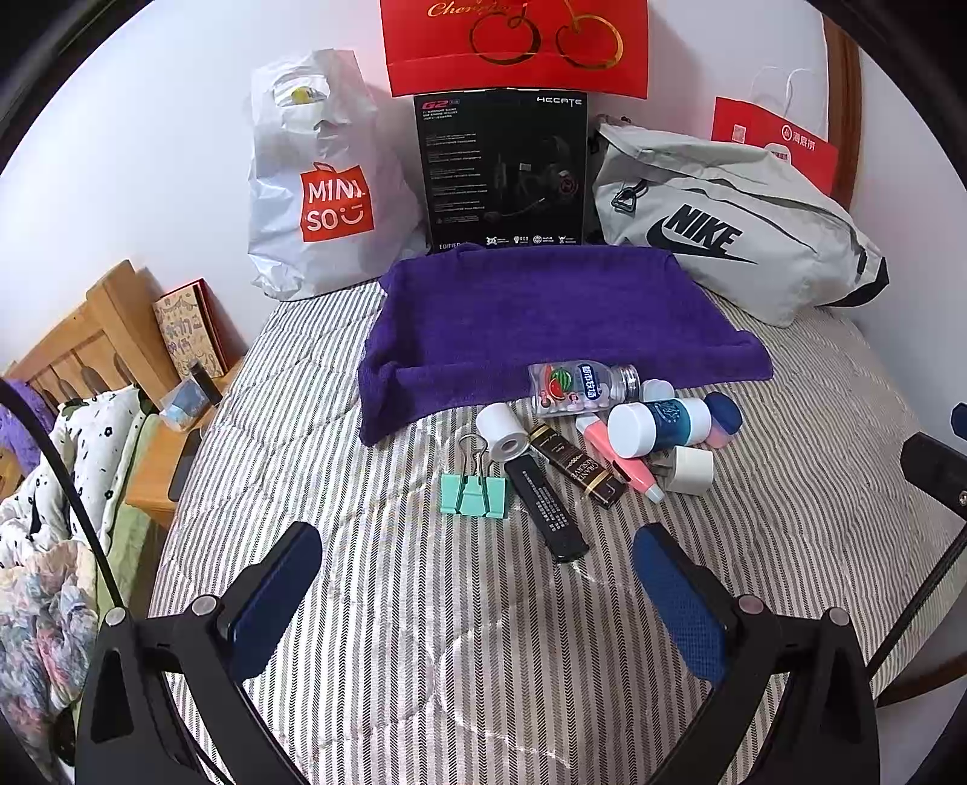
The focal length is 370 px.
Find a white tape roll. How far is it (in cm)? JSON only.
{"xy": [498, 423], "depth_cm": 24.8}
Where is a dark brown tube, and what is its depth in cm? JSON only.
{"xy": [569, 459], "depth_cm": 24.3}
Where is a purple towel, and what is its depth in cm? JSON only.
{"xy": [465, 320], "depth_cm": 36.2}
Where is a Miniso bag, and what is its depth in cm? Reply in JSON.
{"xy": [333, 208], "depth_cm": 33.7}
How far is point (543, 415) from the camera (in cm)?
25.6
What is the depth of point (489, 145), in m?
0.359
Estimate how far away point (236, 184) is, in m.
0.432
